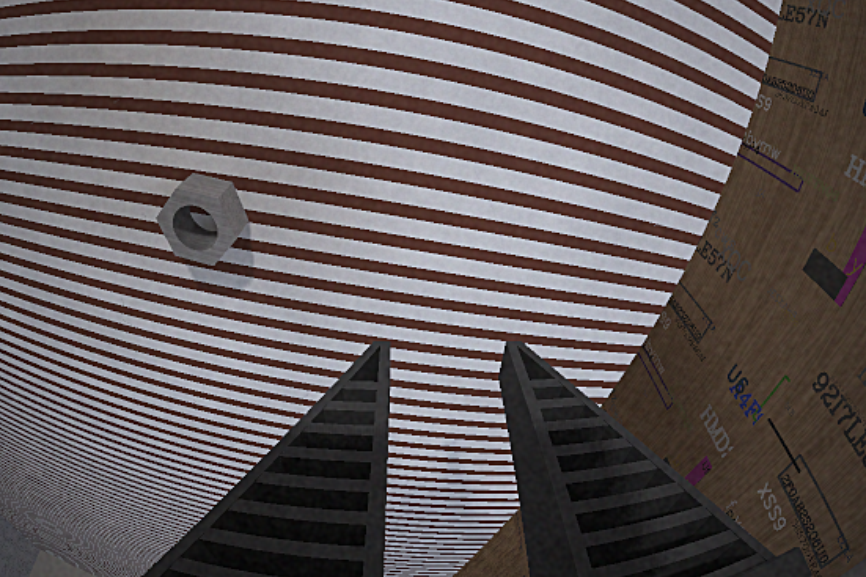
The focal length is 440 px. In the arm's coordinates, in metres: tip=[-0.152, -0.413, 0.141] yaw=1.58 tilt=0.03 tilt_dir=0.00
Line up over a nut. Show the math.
Nut: pixel (190, 231)
Spot straight below the gripper: (431, 219)
Error right in the picture ≈ -0.083 m
Error up in the picture ≈ -0.002 m
Picture right, in the arm's axes = (cos(yaw), sin(yaw)) = (cos(1.58), sin(1.58)) = (-0.009, 1.000)
Picture up, in the arm's axes = (-sin(yaw), cos(yaw)) = (-1.000, -0.009)
Move = error right × picture right + error up × picture up = -0.083 × (-0.009, 1.000) + (-0.002) × (-1.000, -0.009) = (0.003, -0.083) m
New position = tip + move = (-0.152, -0.413) + (0.003, -0.083) = (-0.149, -0.496) m
Distance to move = √(0.003² + (-0.083)²) = 0.083 m
Lined up before the move (within 0.02 m)? 0.083 ≥ 0.02, so no
